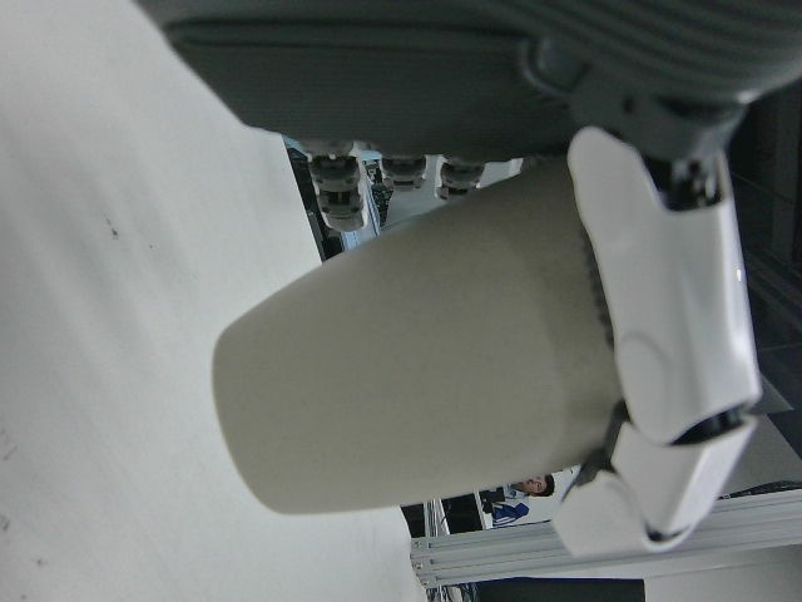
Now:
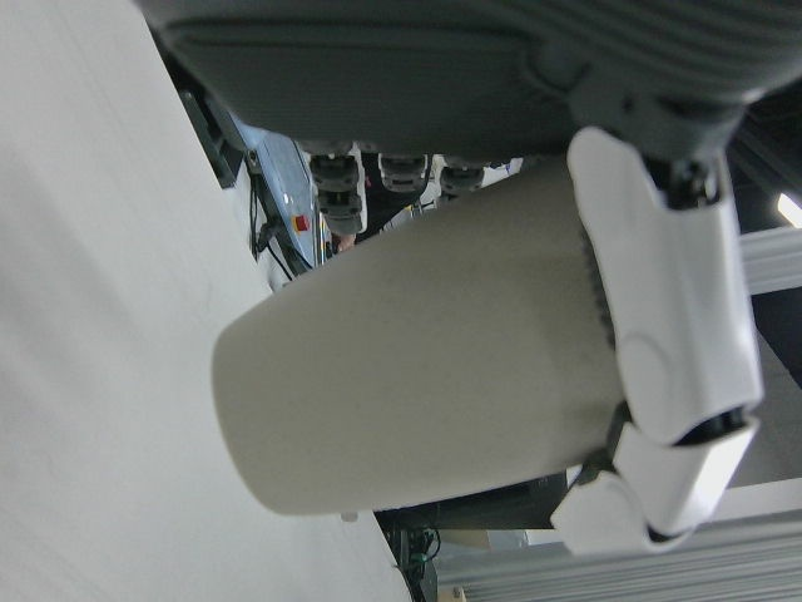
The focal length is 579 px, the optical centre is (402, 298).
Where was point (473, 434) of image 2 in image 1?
moved
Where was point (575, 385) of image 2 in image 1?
moved
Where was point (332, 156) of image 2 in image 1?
on the gripper
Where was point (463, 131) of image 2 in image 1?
on the gripper
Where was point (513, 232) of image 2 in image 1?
moved
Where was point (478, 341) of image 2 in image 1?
moved
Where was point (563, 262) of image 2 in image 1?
moved
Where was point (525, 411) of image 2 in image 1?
moved
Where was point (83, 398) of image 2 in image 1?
out of view
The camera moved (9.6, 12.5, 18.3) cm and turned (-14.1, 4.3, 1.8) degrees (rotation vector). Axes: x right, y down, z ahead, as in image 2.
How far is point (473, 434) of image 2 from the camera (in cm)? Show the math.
Same point in image 1: it moved, so can't triangulate
Estimated depth ≈ 11.1 cm
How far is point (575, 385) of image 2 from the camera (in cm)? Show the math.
Same point in image 1: it moved, so can't triangulate
Estimated depth ≈ 10.4 cm
